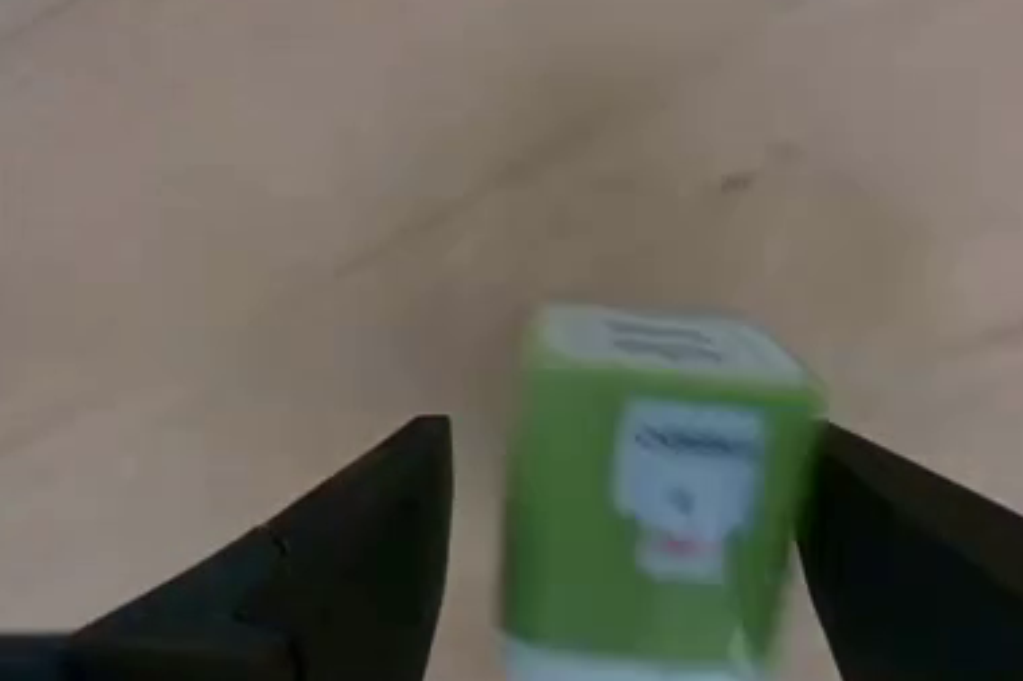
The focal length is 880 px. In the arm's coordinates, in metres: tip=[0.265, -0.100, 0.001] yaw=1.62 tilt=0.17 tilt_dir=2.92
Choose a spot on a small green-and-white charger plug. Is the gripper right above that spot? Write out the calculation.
Small green-and-white charger plug: pixel (655, 512)
Spot straight below the gripper: (594, 455)
Offset right in the image ≈ 0.002 m
Offset up in the image ≈ 0.004 m
Image right, in the arm's axes = (cos(yaw), sin(yaw)) = (cos(1.62), sin(1.62)) = (-0.049, 0.999)
Image up, in the arm's axes = (-sin(yaw), cos(yaw)) = (-0.999, -0.049)
Move = offset right × image right + offset up × image up = 0.002 × (-0.049, 0.999) + 0.004 × (-0.999, -0.049) = (-0.004, 0.002) m
New position = tip + move = (0.265, -0.100) + (-0.004, 0.002) = (0.261, -0.098) m
Length of the move = √((-0.004)² + 0.002²) = 0.004 m
Lined up (within 0.02 m)? 0.004 < 0.02, so yes
